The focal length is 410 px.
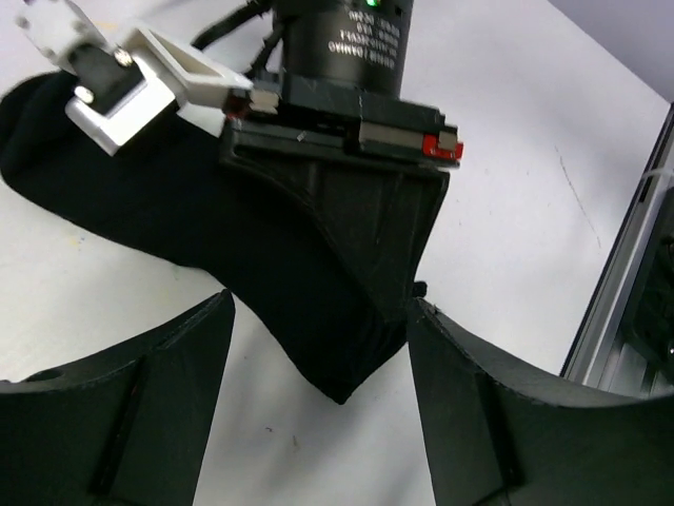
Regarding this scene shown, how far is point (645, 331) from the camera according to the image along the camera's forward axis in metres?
0.29

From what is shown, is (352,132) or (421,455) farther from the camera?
(421,455)

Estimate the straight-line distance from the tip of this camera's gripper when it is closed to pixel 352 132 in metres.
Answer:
0.07

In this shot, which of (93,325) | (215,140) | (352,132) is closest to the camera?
(352,132)

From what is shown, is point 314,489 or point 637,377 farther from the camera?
point 637,377

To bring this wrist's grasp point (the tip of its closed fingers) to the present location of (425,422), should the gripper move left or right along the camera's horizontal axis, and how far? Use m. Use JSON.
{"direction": "right", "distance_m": 0.032}

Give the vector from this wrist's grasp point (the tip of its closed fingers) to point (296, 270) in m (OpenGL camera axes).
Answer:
(-0.016, 0.009, -0.084)

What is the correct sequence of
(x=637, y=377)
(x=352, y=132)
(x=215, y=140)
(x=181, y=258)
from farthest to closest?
(x=637, y=377) → (x=215, y=140) → (x=181, y=258) → (x=352, y=132)

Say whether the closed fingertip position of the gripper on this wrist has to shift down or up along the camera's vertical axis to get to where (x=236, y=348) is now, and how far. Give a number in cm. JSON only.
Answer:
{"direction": "down", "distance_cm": 2.9}

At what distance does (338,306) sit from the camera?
0.23 metres

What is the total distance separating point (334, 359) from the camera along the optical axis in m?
0.22

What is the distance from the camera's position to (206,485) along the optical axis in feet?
0.59

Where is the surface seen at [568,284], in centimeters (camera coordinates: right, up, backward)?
(17.2, -2.1, -30.2)

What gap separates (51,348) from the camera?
183 millimetres

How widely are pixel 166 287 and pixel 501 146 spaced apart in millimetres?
282

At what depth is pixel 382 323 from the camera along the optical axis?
227 millimetres

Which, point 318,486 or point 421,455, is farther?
point 421,455

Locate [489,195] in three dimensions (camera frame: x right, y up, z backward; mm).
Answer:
(117, 46, -313)

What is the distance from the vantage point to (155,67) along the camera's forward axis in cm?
15.7

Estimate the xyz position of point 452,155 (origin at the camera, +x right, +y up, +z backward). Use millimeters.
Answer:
(51, 44, -179)

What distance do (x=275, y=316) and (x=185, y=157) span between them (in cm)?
10.6

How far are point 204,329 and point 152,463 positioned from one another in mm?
39

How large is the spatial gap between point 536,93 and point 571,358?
0.26 meters

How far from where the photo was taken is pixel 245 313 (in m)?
0.22

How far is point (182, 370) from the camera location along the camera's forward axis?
10.3 cm

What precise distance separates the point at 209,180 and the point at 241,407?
12.5 cm

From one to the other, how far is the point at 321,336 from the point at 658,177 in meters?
0.39
